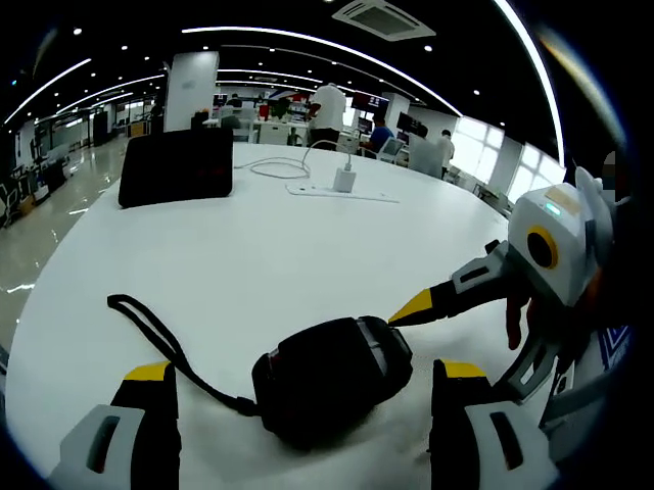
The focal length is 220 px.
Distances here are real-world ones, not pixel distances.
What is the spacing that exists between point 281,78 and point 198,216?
22.299 ft

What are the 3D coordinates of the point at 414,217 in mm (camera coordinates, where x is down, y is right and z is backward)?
(-95, 231, -459)

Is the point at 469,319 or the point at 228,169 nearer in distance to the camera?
the point at 469,319

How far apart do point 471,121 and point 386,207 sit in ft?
21.229

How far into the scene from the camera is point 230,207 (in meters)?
0.327

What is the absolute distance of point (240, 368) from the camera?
0.142 meters

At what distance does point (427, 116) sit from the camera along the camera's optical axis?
5035mm

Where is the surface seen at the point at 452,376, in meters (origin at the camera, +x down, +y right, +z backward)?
(0.055, 0.064, -0.075)

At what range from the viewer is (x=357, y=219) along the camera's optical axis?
0.377 metres

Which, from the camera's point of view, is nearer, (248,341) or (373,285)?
(248,341)

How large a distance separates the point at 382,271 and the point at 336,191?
26.6 cm

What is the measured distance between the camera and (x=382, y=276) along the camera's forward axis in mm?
263

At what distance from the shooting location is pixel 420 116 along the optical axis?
5233mm

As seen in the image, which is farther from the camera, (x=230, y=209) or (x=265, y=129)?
(x=265, y=129)

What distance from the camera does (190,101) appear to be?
10.914 feet

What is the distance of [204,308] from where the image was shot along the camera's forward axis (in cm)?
17.5

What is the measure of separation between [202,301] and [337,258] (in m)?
0.167

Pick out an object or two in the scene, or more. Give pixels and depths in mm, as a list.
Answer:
- case (333, 378): 73 mm
